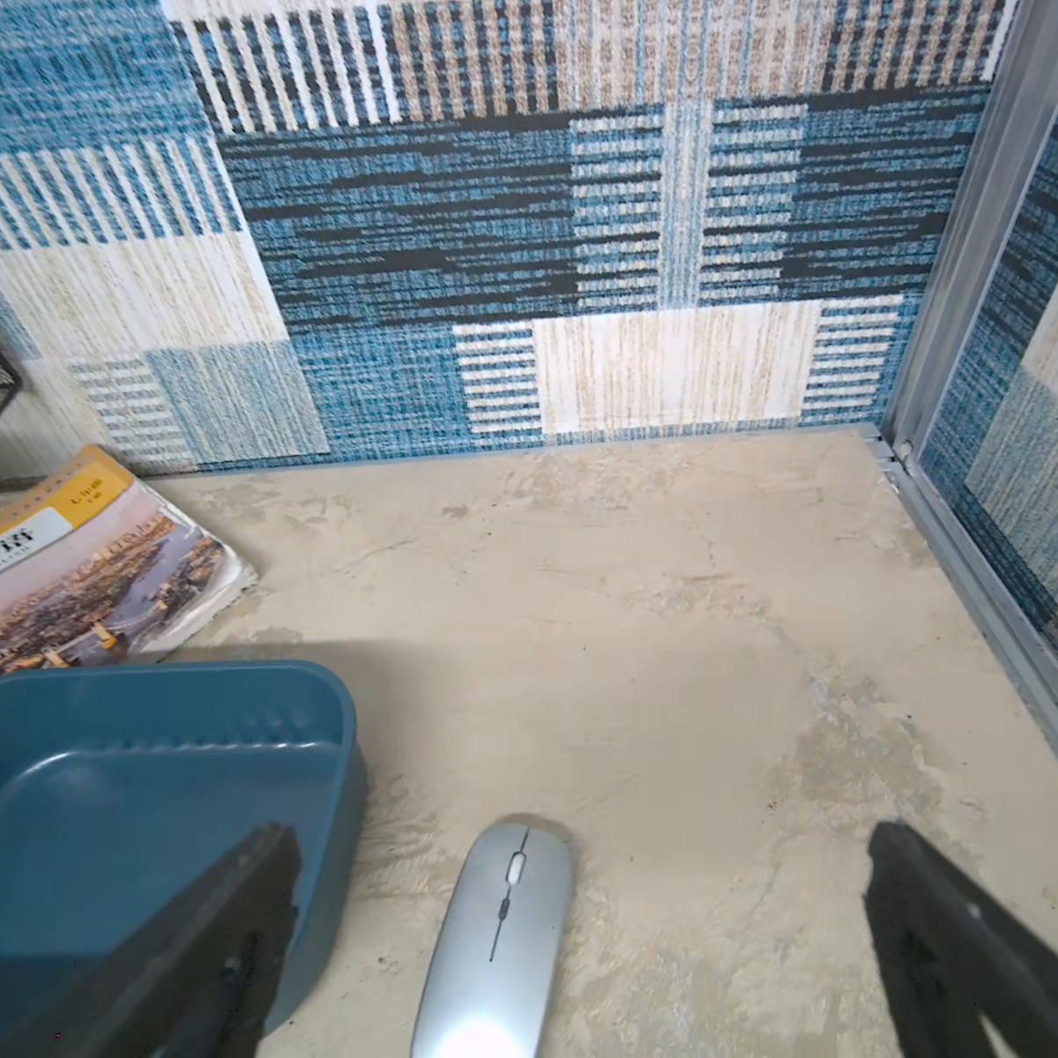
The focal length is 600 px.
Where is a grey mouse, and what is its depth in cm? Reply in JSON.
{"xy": [500, 935], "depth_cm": 28.1}
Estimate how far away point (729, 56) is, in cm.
41.1
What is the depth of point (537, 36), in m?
0.399
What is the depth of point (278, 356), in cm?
52.9
